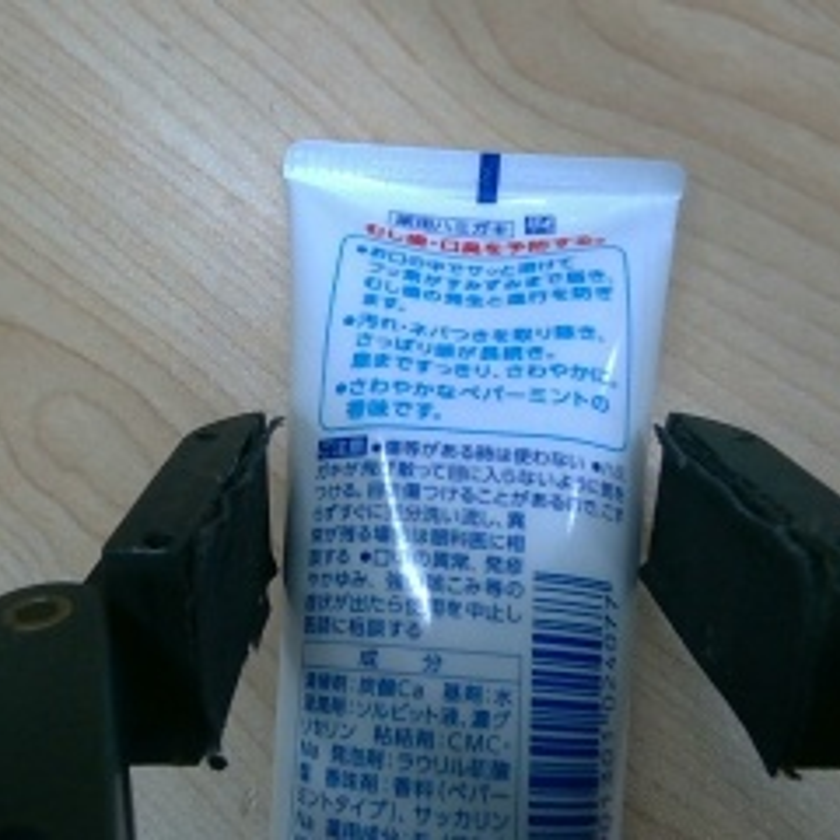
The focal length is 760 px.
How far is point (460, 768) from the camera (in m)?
0.086
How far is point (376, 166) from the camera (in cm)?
11.7
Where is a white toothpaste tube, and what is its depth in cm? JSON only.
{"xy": [481, 316], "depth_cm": 10.3}
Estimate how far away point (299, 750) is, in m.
0.090
